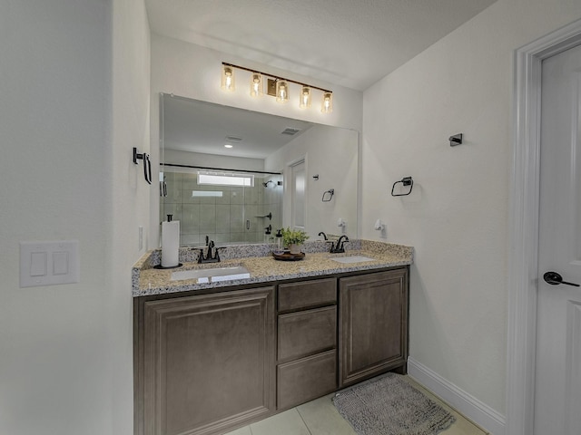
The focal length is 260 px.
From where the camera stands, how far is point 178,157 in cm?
192

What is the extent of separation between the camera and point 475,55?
5.28 ft

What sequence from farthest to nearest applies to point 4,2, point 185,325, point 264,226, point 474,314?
point 264,226
point 474,314
point 185,325
point 4,2

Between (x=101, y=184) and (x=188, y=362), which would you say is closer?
(x=101, y=184)

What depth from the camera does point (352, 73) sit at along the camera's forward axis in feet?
7.42

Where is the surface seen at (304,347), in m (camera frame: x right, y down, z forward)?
(0.09, 0.83, 1.63)

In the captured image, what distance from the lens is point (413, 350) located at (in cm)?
202

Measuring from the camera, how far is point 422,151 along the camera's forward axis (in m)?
1.94

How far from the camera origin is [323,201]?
246cm

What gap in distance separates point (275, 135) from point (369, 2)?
1094 mm

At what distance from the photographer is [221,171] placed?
2061mm

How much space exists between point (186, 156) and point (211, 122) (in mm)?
332

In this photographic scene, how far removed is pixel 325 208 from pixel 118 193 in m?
1.82

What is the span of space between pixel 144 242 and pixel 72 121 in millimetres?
1028

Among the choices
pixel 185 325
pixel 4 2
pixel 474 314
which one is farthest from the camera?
pixel 474 314

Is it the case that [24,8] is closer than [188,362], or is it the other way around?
[24,8]

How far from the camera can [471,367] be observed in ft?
5.30

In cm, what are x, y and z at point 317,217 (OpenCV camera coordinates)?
(25, 0, 241)

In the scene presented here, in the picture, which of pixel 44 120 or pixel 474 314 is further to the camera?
pixel 474 314

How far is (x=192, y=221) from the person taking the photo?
1940 mm

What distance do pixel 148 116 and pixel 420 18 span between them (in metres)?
1.87

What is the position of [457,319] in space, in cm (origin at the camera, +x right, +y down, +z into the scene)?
(111, 68, 171)

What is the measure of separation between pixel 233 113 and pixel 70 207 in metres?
1.54
